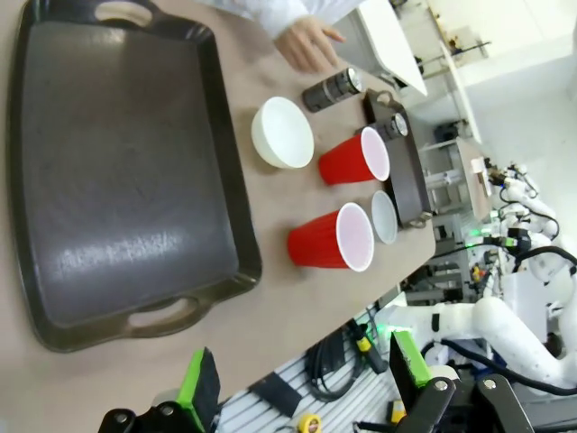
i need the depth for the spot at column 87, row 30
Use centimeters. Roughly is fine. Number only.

30

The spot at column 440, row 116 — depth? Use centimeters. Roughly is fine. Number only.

478

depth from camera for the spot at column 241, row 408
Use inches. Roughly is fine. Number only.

23

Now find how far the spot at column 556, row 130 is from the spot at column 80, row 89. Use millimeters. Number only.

5953

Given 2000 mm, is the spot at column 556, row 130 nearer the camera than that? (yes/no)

No.

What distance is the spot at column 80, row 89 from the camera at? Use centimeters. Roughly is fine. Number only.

30

